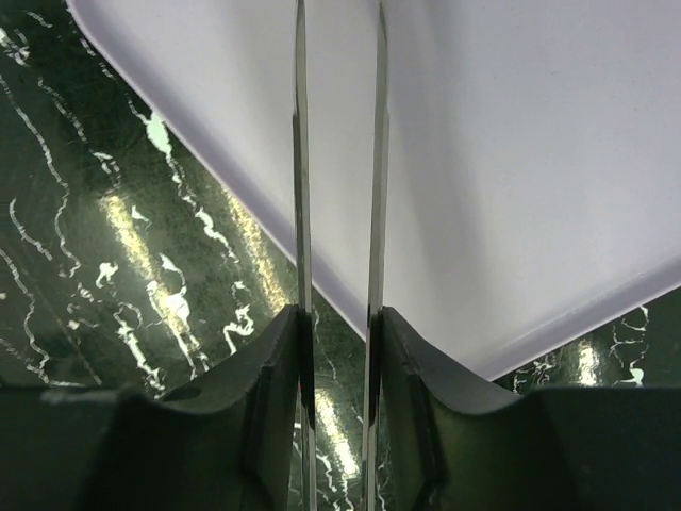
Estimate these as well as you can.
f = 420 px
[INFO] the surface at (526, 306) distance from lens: 24 centimeters.
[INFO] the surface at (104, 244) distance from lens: 25 centimeters.
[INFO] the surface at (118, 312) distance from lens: 27 centimeters.
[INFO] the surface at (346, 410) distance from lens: 29 centimeters.
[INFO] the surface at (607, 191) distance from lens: 21 centimeters.
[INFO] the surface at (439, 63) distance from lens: 19 centimeters.
